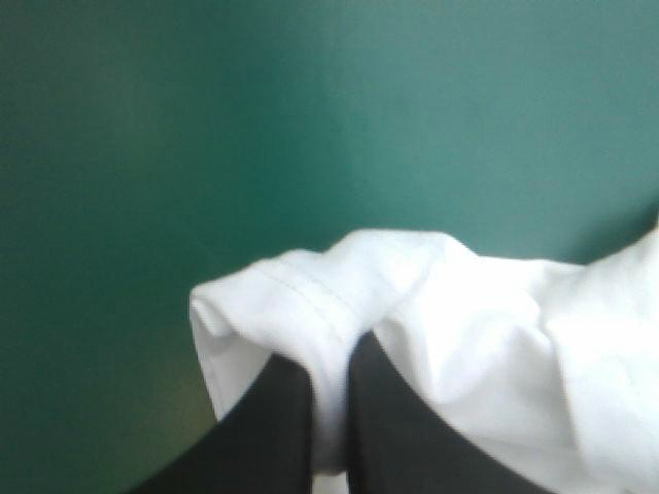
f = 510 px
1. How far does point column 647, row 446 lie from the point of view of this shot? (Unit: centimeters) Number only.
12.8
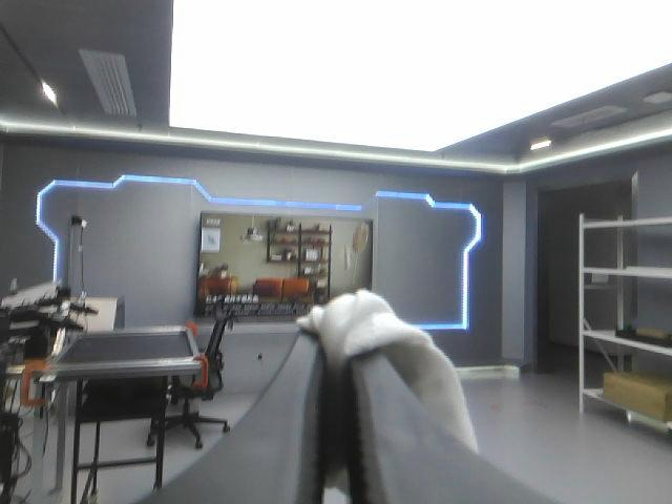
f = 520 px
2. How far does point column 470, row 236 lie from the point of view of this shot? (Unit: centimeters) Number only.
622.6
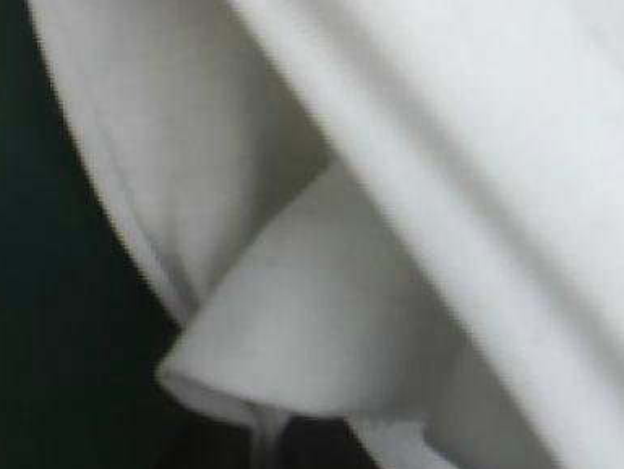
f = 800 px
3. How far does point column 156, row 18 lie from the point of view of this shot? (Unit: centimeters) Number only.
9.9
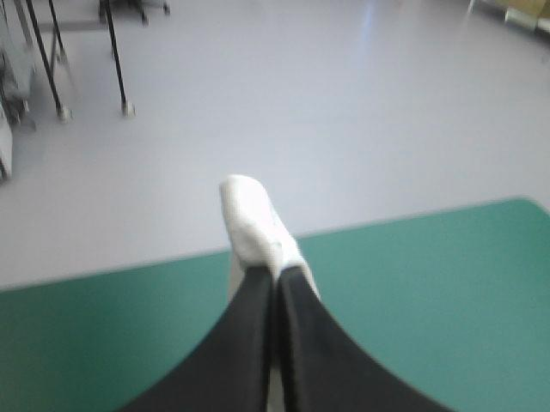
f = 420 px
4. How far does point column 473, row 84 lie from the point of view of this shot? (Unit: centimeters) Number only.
303.8
